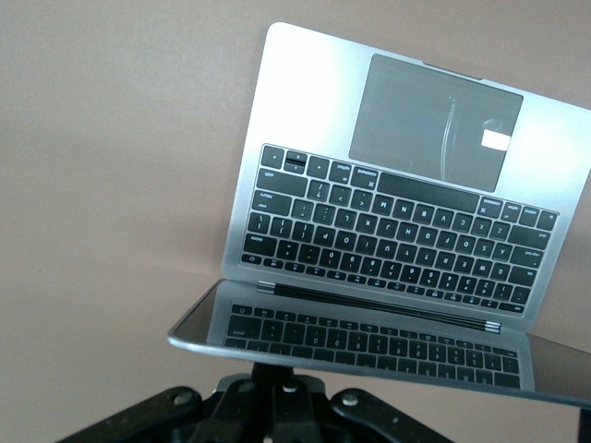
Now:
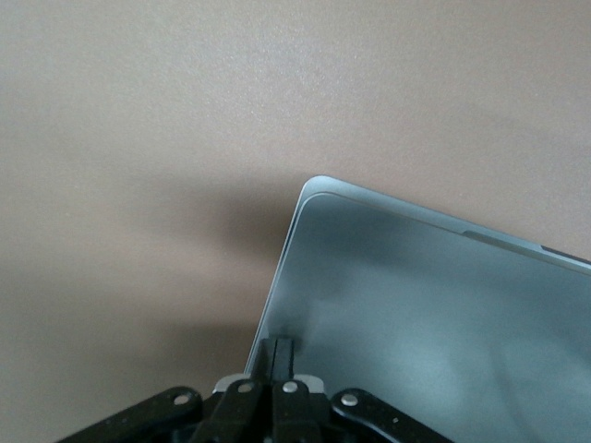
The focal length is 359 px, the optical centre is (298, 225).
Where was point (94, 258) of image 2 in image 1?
[131, 96]
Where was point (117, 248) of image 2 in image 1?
[147, 87]
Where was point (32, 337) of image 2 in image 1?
[90, 159]
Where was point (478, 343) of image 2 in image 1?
[392, 133]
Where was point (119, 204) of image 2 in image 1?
[147, 54]
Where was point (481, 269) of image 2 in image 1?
[387, 80]
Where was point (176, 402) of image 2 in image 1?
on the gripper
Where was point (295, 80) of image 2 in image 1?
out of view
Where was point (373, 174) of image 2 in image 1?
[312, 23]
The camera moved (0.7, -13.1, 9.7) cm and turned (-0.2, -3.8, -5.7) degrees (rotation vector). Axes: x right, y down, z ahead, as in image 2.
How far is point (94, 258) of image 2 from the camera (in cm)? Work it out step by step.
Same point in image 1: (131, 96)
Lens distortion: small
Without the rotation = (131, 96) rotated by (0.2, 3.8, 5.7) degrees = (172, 84)
Shift in y = 84 - 258 = -174 px
Pixels from centre = 84 - 225 = -141 px
Depth = (focal length * move down - pixels from centre * move ahead) / shift = (359 * (-13.1) - (-141) * 9.7) / (-174) = (-4702.9 - (-1367.7)) / (-174) = -3335.2 / (-174) = 19.2 cm
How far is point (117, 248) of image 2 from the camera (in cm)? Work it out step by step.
Same point in image 1: (147, 87)
Lens distortion: small
Without the rotation = (147, 87) rotated by (0.2, 3.8, 5.7) degrees = (188, 76)
Shift in y = 76 - 248 = -172 px
Pixels from centre = 76 - 225 = -149 px
Depth = (focal length * move down - pixels from centre * move ahead) / shift = (359 * (-13.1) - (-149) * 9.7) / (-172) = (-4702.9 - (-1445.3)) / (-172) = -3257.6 / (-172) = 18.9 cm
